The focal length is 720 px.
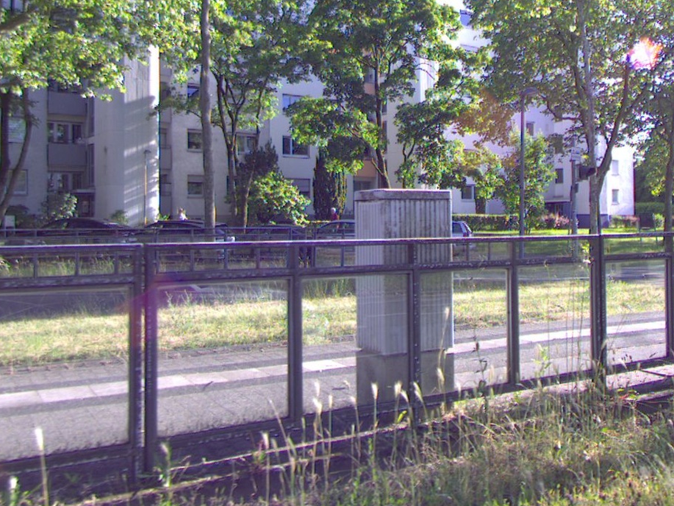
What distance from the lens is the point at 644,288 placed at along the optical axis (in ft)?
41.3

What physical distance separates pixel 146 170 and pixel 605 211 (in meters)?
47.9

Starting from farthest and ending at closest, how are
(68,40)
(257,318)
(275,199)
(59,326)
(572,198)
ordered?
(572,198)
(275,199)
(68,40)
(257,318)
(59,326)

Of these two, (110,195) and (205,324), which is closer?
(205,324)

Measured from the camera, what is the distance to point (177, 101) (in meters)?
36.2

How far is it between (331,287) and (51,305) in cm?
471

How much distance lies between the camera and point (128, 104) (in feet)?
127

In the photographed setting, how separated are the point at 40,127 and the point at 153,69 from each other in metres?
7.01

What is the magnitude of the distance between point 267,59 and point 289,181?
12.9m

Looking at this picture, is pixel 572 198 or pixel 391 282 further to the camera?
pixel 572 198

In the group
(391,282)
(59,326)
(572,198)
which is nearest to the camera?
(391,282)

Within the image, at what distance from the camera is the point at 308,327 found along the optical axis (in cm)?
889

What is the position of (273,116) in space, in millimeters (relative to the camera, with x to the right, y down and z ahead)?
(-4245, -8858, 48472)

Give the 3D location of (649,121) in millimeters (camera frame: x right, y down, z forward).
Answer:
(17403, -6992, 39416)

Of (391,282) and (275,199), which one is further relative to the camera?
(275,199)

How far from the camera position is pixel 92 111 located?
132ft

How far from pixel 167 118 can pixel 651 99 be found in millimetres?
27978

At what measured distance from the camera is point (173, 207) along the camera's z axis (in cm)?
4479

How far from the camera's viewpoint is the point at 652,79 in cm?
3808

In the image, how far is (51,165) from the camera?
41.2 m

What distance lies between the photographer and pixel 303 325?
9.06 metres

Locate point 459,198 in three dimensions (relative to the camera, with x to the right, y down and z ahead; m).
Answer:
(10.05, -4.29, 58.76)

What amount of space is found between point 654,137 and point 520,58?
786 inches
